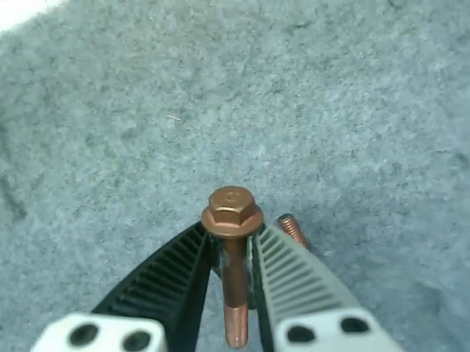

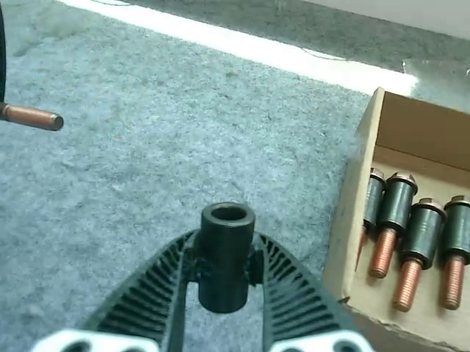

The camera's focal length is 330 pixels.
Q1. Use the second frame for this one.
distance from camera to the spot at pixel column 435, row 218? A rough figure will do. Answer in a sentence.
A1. The depth is 20 centimetres.

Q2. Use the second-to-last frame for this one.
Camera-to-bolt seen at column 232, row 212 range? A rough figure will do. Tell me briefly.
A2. Roughly 11 centimetres from the viewpoint.

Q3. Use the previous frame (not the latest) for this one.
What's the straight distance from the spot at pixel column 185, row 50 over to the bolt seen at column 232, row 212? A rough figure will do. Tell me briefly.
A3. About 10 centimetres apart.

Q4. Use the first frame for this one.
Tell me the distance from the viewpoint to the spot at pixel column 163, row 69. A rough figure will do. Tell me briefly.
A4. Around 17 centimetres.

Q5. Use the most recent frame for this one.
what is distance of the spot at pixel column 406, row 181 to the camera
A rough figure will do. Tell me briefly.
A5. About 22 centimetres.

